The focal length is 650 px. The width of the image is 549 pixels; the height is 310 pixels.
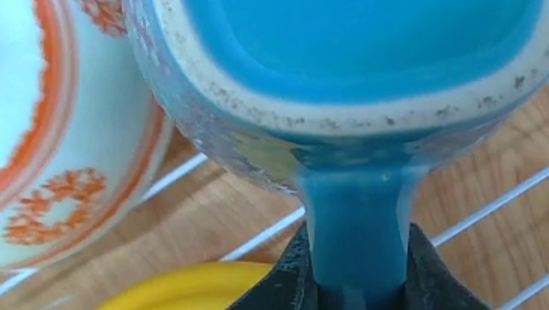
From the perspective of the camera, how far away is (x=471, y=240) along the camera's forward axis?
0.709 ft

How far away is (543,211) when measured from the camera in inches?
8.42

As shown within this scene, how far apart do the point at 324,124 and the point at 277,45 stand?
12 mm

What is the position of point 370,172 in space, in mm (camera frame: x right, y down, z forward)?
(14, 3, 94)

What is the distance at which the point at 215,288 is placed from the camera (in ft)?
0.592

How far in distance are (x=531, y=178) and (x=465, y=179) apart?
0.023 m

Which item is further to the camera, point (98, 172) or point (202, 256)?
point (202, 256)

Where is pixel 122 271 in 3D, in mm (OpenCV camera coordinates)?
(-50, 39, 226)

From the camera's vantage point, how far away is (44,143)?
0.158 meters

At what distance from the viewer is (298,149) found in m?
0.090

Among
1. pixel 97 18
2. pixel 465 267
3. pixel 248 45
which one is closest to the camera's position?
pixel 248 45

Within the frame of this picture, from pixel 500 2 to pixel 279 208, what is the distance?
14.6 cm

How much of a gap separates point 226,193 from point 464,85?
147 mm

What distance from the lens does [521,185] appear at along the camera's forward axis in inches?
8.41

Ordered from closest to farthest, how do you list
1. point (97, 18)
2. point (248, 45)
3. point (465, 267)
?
1. point (248, 45)
2. point (97, 18)
3. point (465, 267)

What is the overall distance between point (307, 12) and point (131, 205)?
12.1cm

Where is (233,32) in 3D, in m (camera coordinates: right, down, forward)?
(-0.005, -0.016, 0.085)

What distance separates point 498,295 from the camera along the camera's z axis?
21.5 centimetres

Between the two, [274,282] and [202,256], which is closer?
[274,282]

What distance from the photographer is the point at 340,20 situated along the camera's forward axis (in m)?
0.085

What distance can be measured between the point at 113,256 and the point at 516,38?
0.173 meters

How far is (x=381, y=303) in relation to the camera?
0.347ft
